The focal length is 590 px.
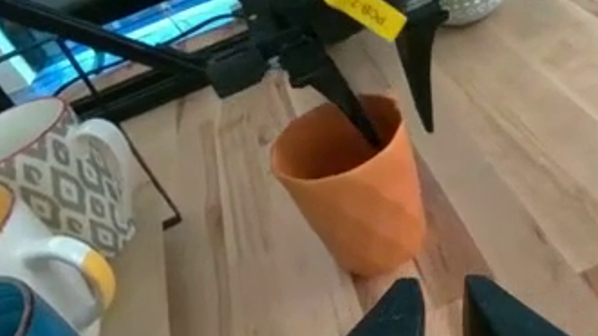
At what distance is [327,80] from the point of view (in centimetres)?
35.0

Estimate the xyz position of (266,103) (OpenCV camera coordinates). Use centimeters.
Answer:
(-3.2, -6.9, 65.2)

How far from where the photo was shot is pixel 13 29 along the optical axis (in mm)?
734

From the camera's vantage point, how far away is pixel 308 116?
1.307 ft

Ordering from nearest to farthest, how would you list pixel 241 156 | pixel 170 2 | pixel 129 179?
pixel 129 179, pixel 241 156, pixel 170 2

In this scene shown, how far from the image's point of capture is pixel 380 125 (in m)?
0.398

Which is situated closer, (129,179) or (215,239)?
(129,179)

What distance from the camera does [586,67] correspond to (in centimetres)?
48.9

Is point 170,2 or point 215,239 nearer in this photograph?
point 215,239

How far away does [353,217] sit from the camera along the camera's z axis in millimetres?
358

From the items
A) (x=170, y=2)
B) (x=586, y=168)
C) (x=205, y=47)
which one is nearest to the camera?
(x=586, y=168)

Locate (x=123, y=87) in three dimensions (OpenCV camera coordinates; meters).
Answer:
(-0.214, -0.099, 0.779)

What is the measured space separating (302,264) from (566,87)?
27.0cm

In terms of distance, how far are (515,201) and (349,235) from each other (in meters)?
0.127

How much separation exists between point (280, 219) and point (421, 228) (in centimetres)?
13.3

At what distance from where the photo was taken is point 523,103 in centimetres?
48.5

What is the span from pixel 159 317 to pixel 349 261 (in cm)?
12.7

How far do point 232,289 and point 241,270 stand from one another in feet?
0.062

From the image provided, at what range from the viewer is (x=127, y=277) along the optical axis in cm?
42.9

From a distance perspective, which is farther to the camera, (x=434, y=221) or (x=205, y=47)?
(x=205, y=47)

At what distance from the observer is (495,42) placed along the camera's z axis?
576 mm

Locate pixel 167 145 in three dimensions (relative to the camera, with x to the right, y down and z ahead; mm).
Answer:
(-138, -23, 660)

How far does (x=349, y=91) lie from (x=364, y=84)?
0.840 ft
